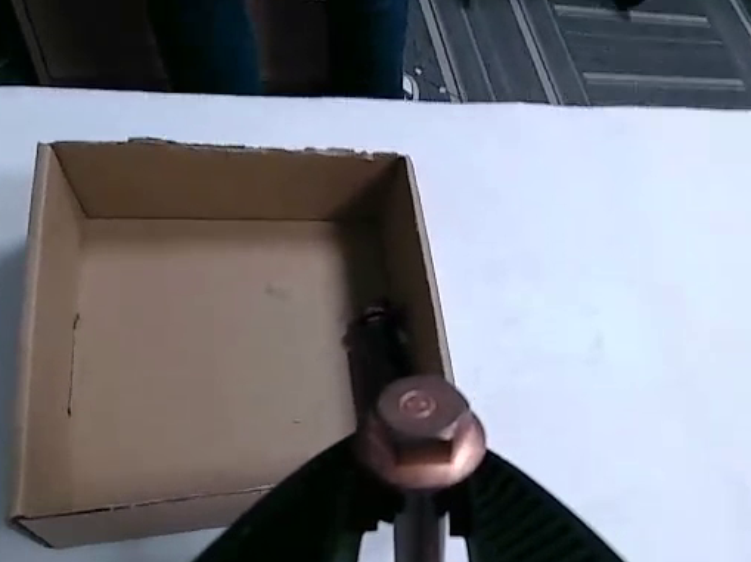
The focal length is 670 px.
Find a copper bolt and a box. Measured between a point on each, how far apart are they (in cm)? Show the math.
Copper bolt: pixel (421, 427), depth ~ 10.6 cm
Box: pixel (214, 323), depth ~ 32.7 cm
Offset in the image plane ~ 11.4 cm
Depth offset = 32.7 - 10.6 = 22.1 cm
Total distance = sqrt(offset in the image plane**2 + depth offset**2) = sqrt(11.4**2 + 22.1**2) = 24.9 cm
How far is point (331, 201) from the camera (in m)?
0.352
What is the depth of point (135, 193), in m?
0.326
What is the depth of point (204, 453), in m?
0.295
